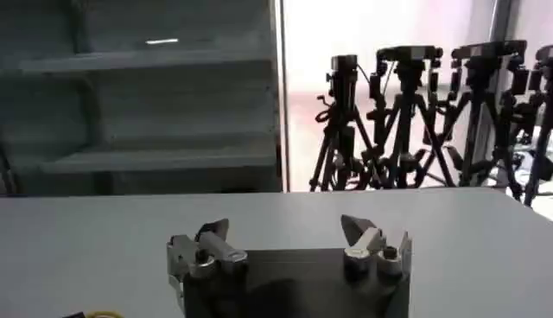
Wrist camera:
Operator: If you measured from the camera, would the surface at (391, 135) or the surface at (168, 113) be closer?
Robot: surface at (391, 135)
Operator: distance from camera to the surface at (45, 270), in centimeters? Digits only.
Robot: 35.4
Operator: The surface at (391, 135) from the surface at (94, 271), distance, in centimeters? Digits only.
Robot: 109.2
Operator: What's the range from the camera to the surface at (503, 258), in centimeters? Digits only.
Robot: 32.8
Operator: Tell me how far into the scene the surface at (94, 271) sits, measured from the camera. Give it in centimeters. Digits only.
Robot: 34.5
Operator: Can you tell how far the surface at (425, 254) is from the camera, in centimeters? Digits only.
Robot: 34.5
